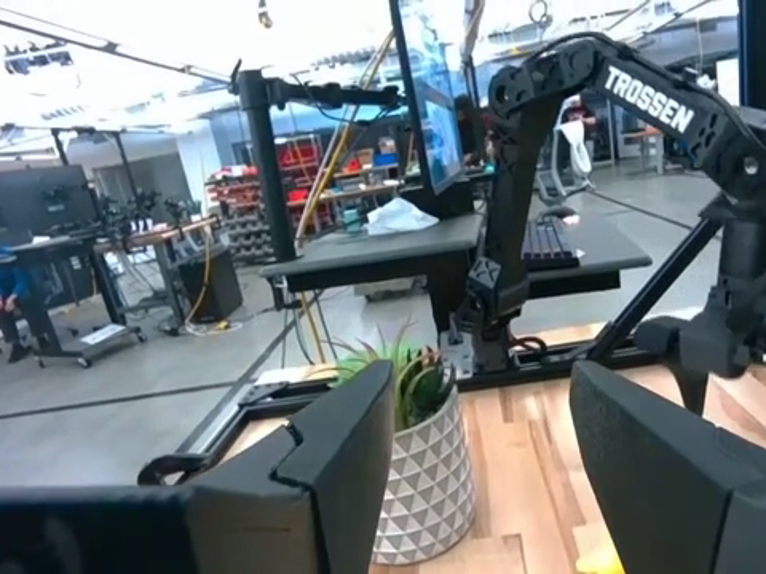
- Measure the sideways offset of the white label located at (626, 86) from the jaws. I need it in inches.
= 6.2 right
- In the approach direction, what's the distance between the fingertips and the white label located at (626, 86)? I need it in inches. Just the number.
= 15.9
